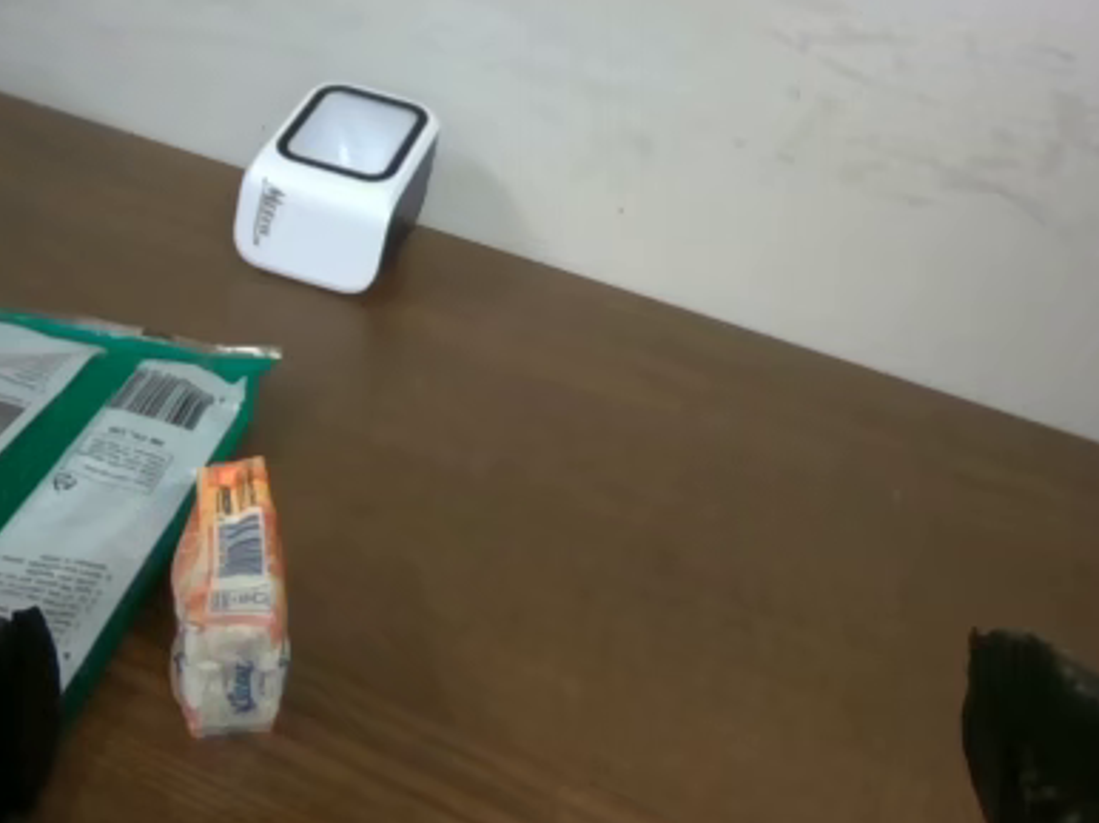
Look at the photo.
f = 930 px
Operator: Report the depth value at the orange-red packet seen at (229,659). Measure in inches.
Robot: 10.2 in.
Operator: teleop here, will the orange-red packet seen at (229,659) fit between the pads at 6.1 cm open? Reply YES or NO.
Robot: YES.
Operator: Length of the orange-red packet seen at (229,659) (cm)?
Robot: 8.3 cm.
